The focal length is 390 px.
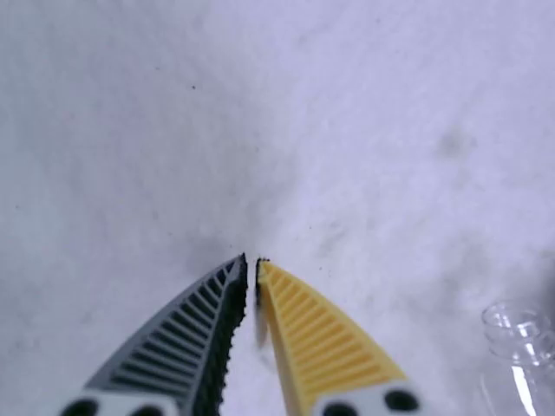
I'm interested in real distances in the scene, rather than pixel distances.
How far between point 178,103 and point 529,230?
0.441 feet

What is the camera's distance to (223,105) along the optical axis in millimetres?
131

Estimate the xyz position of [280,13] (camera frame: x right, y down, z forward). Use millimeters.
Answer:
(0, -65, 130)

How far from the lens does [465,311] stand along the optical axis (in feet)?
0.478

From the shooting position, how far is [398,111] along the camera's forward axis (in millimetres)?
137

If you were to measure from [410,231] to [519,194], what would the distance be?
43 mm

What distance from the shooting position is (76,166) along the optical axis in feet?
0.419

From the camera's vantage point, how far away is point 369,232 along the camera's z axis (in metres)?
0.139

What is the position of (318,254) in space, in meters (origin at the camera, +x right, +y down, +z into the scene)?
(0.014, 0.016, 0.138)

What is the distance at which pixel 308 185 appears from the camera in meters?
0.136

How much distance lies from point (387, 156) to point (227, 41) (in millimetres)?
67

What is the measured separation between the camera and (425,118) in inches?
5.43

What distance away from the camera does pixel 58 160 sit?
127mm

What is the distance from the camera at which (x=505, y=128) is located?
14.2 cm

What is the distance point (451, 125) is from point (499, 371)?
0.095 meters

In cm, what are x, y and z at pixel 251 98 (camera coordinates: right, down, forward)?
(-0.9, -3.7, 13.1)

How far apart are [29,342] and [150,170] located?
0.070 meters

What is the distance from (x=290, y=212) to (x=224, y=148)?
3.2cm
